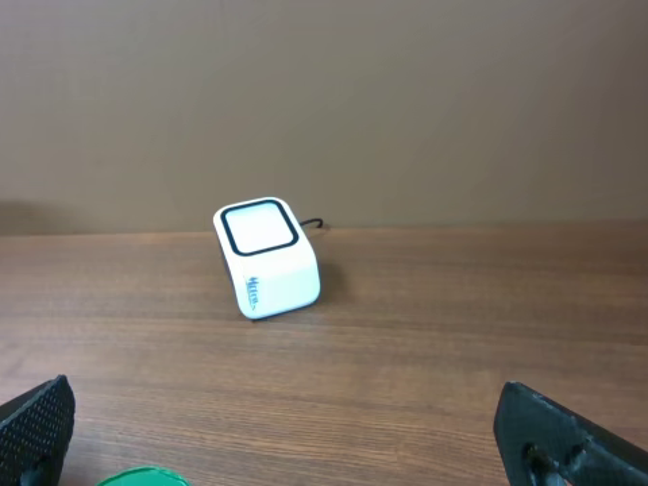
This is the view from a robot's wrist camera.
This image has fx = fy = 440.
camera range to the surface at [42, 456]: 7.9 centimetres
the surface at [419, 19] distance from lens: 50.7 centimetres
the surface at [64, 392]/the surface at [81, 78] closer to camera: the surface at [64, 392]
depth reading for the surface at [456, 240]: 57.0 centimetres
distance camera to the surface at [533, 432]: 8.5 centimetres
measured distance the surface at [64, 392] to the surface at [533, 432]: 9.4 centimetres
